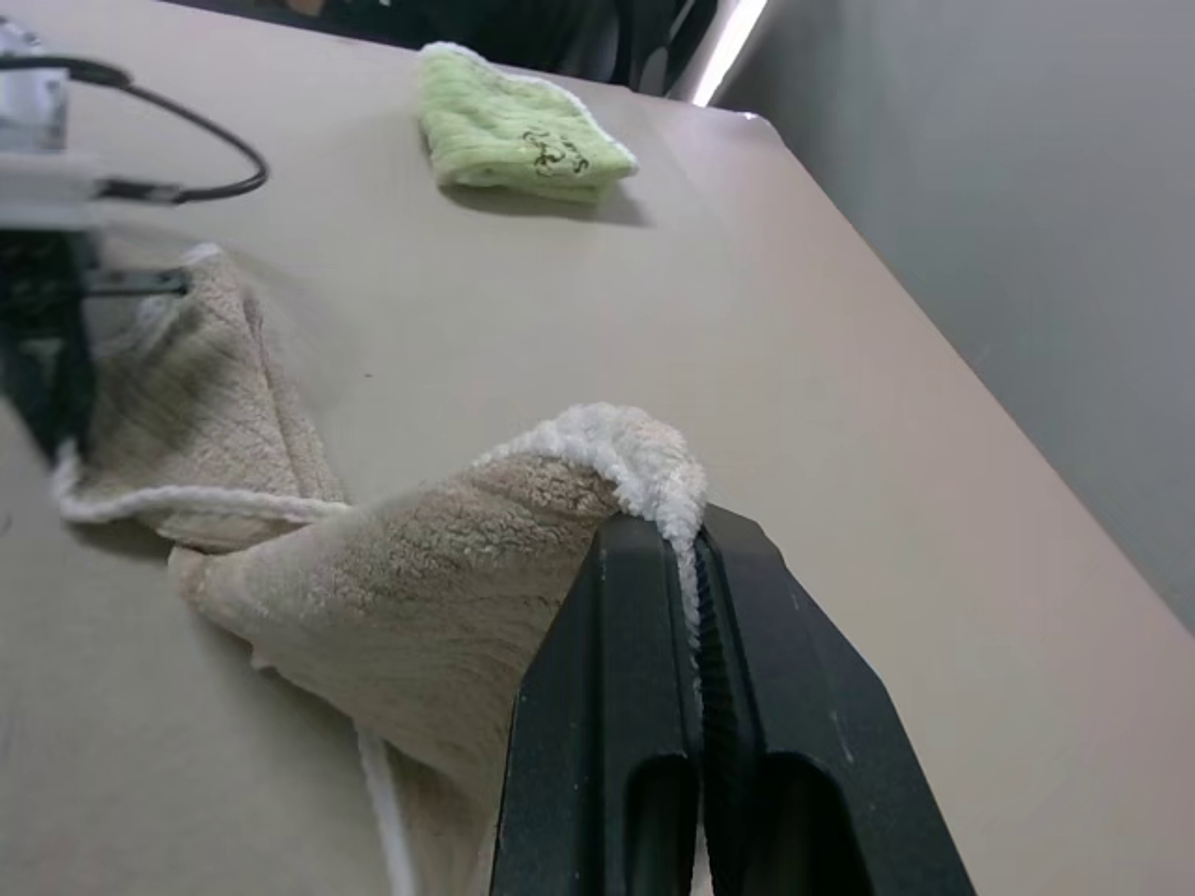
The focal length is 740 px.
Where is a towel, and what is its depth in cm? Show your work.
Pixel: (499, 129)
Edge pixels: (420, 110), (609, 135)
Size in the image = sqrt((609 - 420)**2 + (135 - 110)**2) = 191 px
Actual size ~ 15.4 cm
Distance from the camera = focal length * actual size / size in the image = 740 * 15.4 / 191 = 59.7 cm
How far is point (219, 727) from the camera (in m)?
0.278
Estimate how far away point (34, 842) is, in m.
0.242
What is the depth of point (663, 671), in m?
0.064
